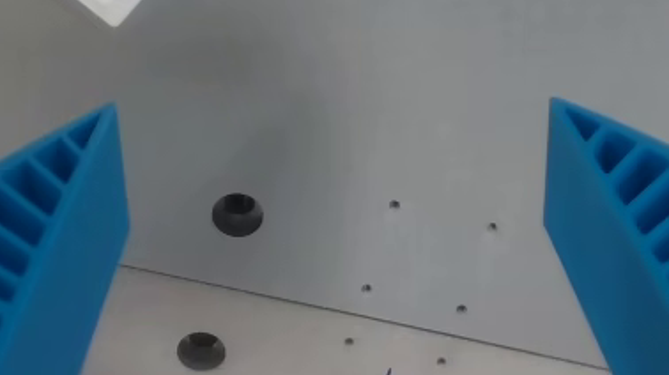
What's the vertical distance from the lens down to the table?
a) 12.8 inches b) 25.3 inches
a)

